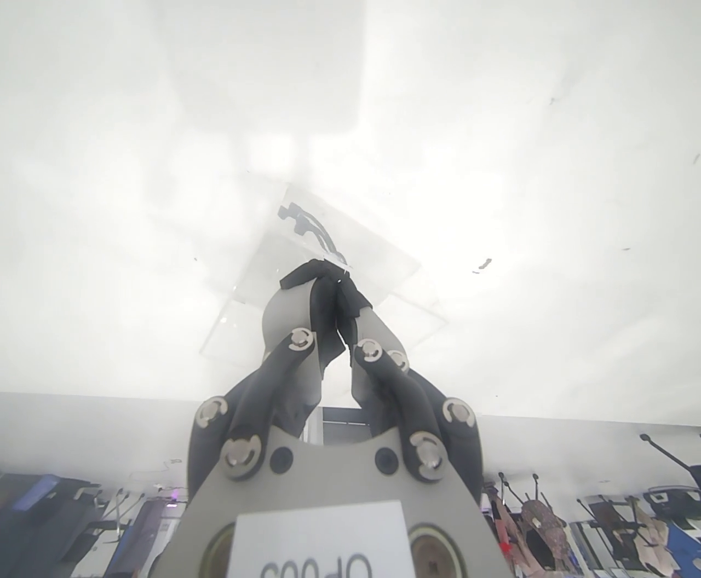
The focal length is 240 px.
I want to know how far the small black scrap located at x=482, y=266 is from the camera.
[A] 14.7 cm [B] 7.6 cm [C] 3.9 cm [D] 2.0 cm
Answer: A
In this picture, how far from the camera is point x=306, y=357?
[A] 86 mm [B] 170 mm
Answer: A
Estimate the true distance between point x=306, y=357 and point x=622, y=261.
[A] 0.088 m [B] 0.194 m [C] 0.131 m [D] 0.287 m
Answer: B
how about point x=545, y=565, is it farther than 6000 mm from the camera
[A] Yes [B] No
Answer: B
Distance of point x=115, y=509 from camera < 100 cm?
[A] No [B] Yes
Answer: A
